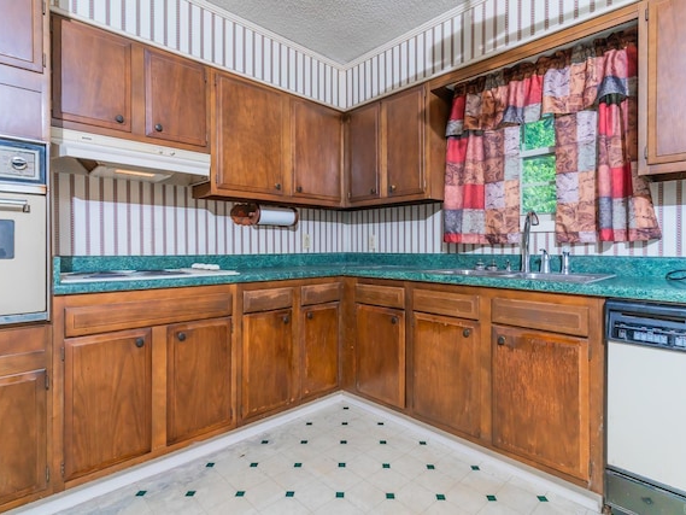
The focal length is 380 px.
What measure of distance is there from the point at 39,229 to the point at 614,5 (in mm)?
2764

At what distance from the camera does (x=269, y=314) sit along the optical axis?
2373 mm

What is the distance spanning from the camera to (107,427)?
70.5 inches

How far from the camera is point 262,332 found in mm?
2345

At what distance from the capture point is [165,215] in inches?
99.6

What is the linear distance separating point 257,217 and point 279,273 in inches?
25.3

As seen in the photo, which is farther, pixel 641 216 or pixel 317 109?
pixel 317 109

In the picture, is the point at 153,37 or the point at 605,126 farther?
the point at 153,37

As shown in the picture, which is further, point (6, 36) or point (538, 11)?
point (538, 11)

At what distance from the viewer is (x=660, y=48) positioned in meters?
1.63

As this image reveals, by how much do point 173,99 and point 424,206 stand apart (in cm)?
186

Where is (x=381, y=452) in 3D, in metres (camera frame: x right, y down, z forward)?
(0.22, 1.09, 2.10)

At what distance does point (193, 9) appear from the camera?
2560 mm

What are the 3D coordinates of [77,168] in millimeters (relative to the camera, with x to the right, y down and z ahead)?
(-1429, -482, 2081)

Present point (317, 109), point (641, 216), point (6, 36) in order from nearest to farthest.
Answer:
point (6, 36) → point (641, 216) → point (317, 109)

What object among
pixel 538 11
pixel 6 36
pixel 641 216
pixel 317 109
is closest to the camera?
pixel 6 36

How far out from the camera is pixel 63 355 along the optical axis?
1676 mm

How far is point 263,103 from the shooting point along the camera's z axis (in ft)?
8.68

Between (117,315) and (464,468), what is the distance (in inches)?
74.1

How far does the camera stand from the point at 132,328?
1.86 metres

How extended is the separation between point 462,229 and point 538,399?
47.1 inches

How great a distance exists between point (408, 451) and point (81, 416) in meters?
1.62

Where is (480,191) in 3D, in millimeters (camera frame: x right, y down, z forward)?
(926, -447, 2520)
